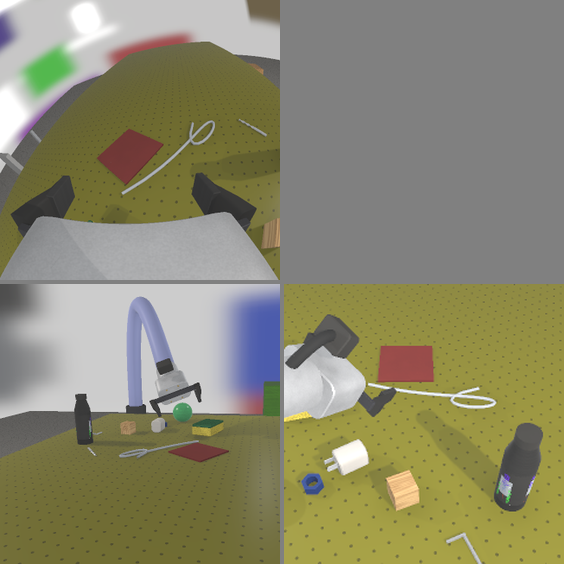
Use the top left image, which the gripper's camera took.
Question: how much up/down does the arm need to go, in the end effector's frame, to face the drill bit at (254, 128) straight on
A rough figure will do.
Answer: 41mm up

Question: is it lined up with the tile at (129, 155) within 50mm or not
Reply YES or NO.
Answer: YES

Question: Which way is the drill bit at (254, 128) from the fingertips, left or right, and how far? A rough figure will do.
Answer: 235mm right

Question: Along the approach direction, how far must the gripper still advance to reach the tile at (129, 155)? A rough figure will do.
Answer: 144mm

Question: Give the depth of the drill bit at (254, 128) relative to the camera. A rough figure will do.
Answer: 195mm

